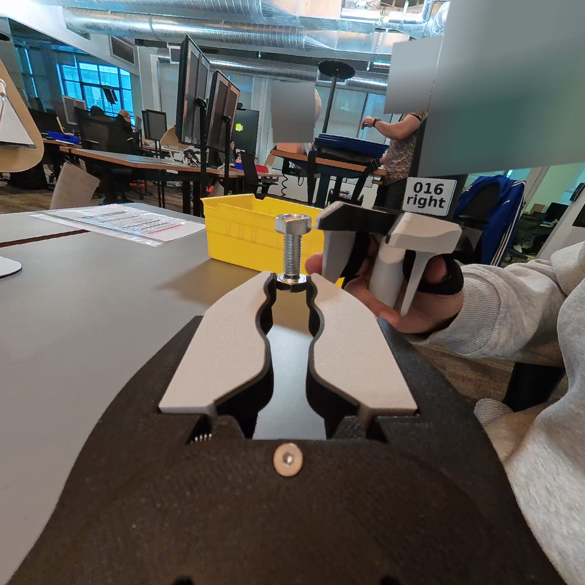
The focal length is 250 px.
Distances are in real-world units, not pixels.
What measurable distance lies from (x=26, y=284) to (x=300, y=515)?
403mm

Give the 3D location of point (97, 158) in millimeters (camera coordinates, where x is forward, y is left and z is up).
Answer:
(1871, 1485, 1021)

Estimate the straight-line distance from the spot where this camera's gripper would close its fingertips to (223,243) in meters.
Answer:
0.317

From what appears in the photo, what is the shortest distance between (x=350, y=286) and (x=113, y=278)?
320mm

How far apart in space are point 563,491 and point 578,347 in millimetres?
110

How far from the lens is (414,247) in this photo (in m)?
0.115

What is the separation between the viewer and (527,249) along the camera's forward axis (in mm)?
4160

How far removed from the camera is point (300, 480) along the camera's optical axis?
4.7cm

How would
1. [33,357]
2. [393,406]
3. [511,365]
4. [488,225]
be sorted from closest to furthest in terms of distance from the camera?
[393,406]
[33,357]
[511,365]
[488,225]

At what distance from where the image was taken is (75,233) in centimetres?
45.4

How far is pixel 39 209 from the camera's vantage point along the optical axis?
269.3cm

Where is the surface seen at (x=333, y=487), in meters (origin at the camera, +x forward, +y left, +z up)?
(0.046, -0.008, -0.037)

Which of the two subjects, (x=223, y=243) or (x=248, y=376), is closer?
(x=248, y=376)

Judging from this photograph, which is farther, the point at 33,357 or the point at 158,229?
the point at 158,229

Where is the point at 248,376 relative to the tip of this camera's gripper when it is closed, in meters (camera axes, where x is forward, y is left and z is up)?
(-0.073, 0.011, -0.034)

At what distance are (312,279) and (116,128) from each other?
4.231 meters

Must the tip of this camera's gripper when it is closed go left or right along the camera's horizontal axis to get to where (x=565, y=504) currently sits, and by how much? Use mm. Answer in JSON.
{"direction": "right", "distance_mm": 161}

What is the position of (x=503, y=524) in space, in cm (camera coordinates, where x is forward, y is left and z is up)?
(4.5, -3.8, -4.2)

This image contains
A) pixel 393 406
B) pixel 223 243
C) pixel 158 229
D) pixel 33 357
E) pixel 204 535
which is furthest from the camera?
pixel 158 229

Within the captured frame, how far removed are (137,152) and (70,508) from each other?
4.615m

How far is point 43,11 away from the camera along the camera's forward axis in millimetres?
4517

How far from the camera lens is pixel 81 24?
4803 millimetres

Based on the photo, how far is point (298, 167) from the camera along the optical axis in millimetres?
1779

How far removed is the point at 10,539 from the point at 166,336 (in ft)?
0.507

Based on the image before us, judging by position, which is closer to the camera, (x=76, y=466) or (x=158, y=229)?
(x=76, y=466)

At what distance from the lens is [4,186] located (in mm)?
3269

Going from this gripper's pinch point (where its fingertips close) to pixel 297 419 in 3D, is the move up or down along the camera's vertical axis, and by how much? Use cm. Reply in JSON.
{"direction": "down", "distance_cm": 11.0}
